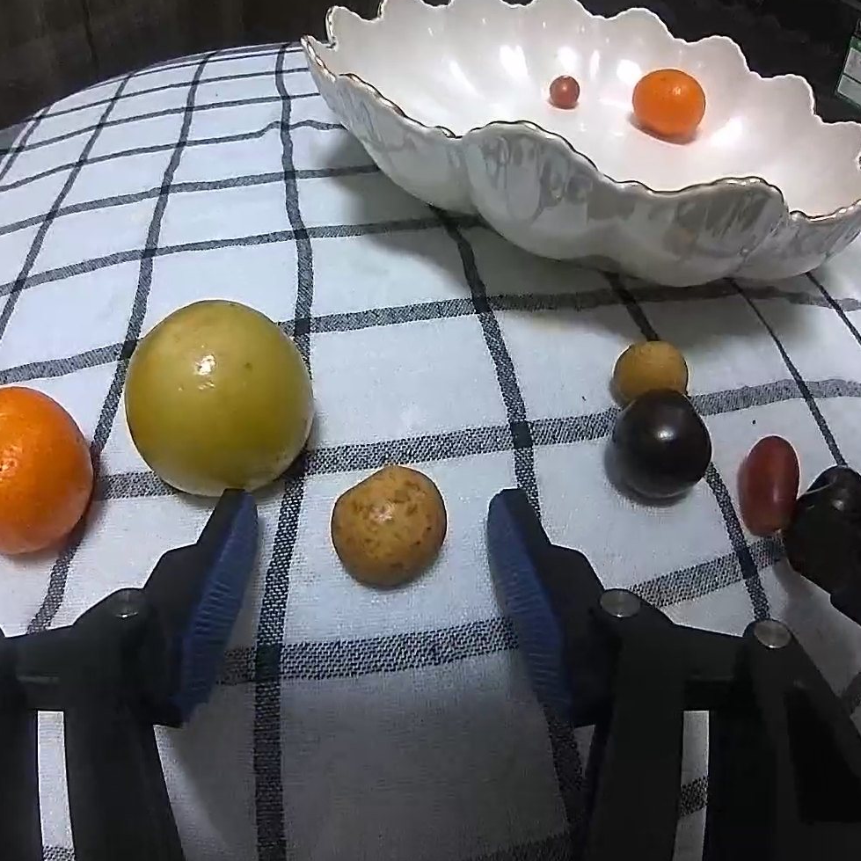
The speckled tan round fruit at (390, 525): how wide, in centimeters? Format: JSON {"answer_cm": 2.6}
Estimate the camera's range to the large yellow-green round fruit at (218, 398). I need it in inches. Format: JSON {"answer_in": 4.5}
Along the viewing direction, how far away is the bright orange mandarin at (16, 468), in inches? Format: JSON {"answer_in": 4.2}
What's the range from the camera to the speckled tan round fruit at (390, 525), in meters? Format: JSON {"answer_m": 0.108}
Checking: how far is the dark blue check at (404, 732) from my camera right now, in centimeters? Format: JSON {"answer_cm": 9.4}
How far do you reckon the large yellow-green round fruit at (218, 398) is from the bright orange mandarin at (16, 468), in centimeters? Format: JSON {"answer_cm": 5.4}
